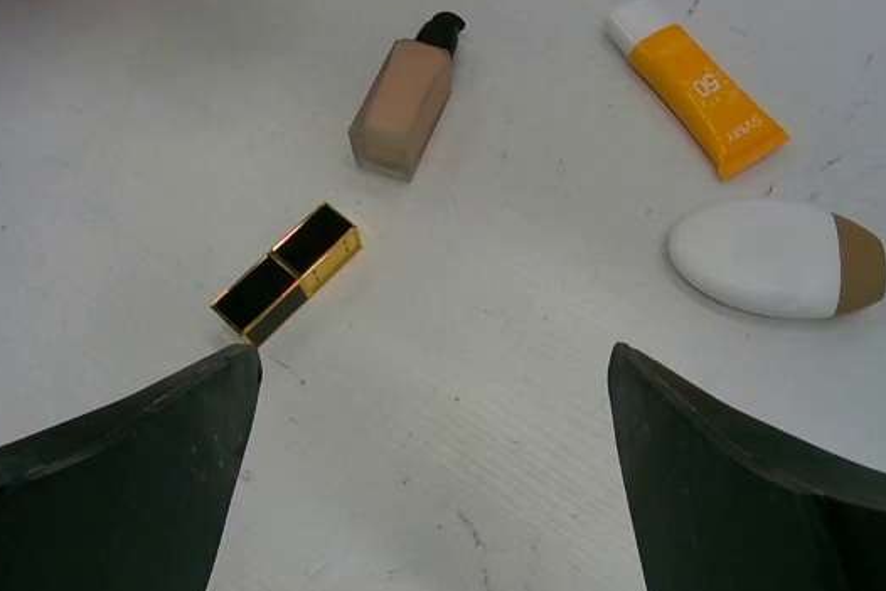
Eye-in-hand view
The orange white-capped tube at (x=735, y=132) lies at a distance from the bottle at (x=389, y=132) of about 18.0 cm.
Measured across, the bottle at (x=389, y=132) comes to 3.7 cm.
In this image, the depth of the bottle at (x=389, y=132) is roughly 32.9 cm.
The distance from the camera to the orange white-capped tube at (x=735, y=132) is 34.5 cm.
